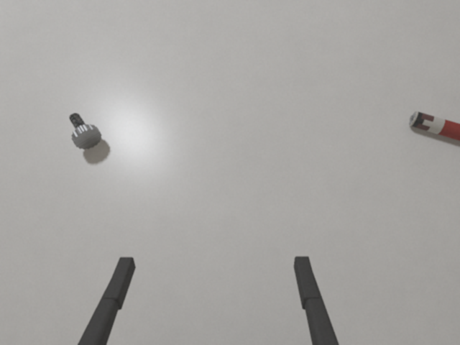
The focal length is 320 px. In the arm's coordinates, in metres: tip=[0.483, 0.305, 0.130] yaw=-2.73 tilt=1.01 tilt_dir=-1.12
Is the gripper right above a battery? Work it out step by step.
Battery: pixel (435, 125)
Where the gripper would land, going straight down: (224, 278)
Gap right in the image ≈ 0.140 m
Gap up in the image ≈ 0.095 m
Image right, in the arm's axes = (cos(yaw), sin(yaw)) = (cos(-2.73), sin(-2.73)) = (-0.916, -0.400)
Image up, in the arm's axes = (-sin(yaw), cos(yaw)) = (0.400, -0.916)
Move = gap right · image right + gap up · image up = 0.140 · (-0.916, -0.400) + 0.095 · (0.400, -0.916) = (-0.090, -0.143) m
New position = tip + move = (0.483, 0.305) + (-0.090, -0.143) = (0.393, 0.162) m
Distance to move = √((-0.090)² + (-0.143)²) = 0.169 m
Lined up (within 0.02 m)? 0.169 ≥ 0.02, so no
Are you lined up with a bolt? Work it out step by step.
Bolt: pixel (84, 133)
Where the gripper would land, going straight down: (224, 278)
Gap right in the image ≈ -0.096 m
Gap up in the image ≈ 0.094 m
Image right, in the arm's axes = (cos(yaw), sin(yaw)) = (cos(-2.73), sin(-2.73)) = (-0.916, -0.400)
Image up, in the arm's axes = (-sin(yaw), cos(yaw)) = (0.400, -0.916)
Move = gap right · image right + gap up · image up = -0.096 · (-0.916, -0.400) + 0.094 · (0.400, -0.916) = (0.126, -0.048) m
New position = tip + move = (0.483, 0.305) + (0.126, -0.048) = (0.609, 0.257) m
Distance to move = √(0.126² + (-0.048)²) = 0.135 m
Lined up (within 0.02 m)? 0.135 ≥ 0.02, so no
